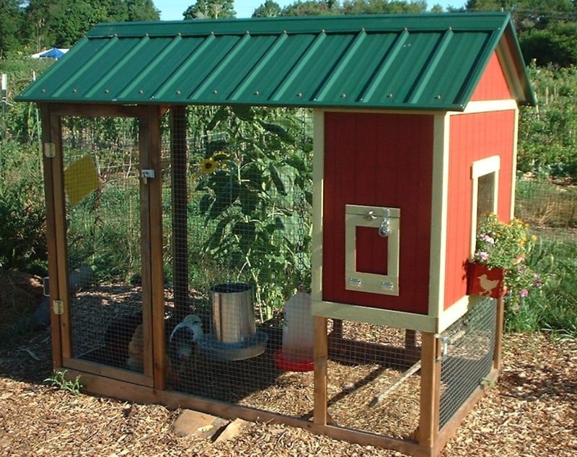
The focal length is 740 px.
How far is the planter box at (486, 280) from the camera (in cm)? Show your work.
Endpoints: (467, 280), (504, 280)
True span ≈ 19.8 cm
Apparent span = 504 - 467 = 37 px
Depth = focal length × true span / apparent span = 740 × 19.8 / 37 = 396.0 cm
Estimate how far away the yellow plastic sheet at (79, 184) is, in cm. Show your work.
Endpoints: (80, 158), (79, 202)
True span ≈ 28.2 cm
Apparent span = √((80 - 79)² + (202 - 158)²) = 44 px
Depth = focal length × true span / apparent span = 740 × 28.2 / 44 = 474.3 cm
